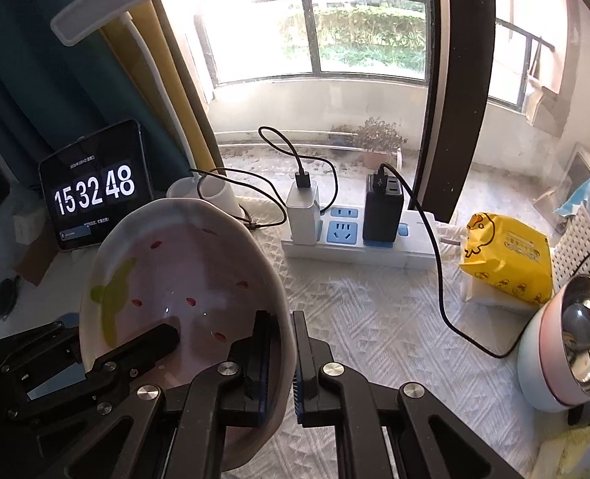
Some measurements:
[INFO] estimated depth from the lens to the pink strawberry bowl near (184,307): 14.0cm
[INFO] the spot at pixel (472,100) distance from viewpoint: 24.6cm
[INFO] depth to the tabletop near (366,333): 24.4cm
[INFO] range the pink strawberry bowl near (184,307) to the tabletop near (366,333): 18.1cm
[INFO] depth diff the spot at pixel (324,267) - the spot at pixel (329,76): -119.4cm
